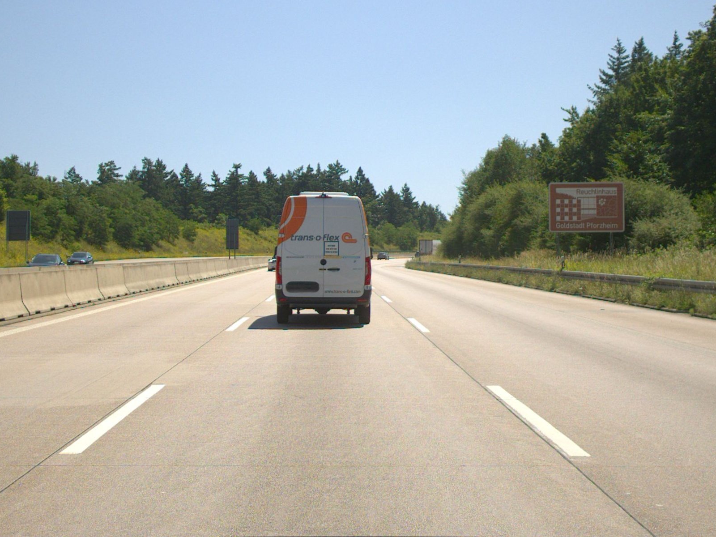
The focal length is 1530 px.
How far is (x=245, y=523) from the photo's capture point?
8.31 meters

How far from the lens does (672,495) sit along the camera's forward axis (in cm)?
941

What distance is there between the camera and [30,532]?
811 cm

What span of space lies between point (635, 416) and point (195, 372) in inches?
257

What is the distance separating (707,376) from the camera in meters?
18.2

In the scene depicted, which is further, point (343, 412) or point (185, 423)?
point (343, 412)

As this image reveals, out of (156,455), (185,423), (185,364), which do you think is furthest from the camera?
(185,364)

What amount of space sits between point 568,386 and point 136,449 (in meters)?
6.82

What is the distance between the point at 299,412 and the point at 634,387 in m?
4.52

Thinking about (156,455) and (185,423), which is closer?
(156,455)

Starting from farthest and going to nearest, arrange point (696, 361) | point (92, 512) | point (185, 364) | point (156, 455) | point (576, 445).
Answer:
point (696, 361)
point (185, 364)
point (576, 445)
point (156, 455)
point (92, 512)

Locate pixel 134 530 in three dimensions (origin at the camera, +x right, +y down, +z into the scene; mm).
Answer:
(-1206, 1407, 8280)

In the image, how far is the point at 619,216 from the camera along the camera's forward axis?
74211 millimetres

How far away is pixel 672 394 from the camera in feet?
52.8

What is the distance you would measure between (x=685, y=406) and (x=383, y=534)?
7498 millimetres

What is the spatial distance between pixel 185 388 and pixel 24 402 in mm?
2118

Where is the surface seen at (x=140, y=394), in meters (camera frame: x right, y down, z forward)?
(-2.22, 1.27, 15.61)

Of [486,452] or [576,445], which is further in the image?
[576,445]

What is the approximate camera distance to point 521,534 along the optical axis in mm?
8110

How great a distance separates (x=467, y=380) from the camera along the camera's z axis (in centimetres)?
1753

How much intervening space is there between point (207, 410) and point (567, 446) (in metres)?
3.80

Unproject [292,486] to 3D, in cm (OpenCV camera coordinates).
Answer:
(-41, 136, 966)

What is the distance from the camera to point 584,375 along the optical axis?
18.4 metres
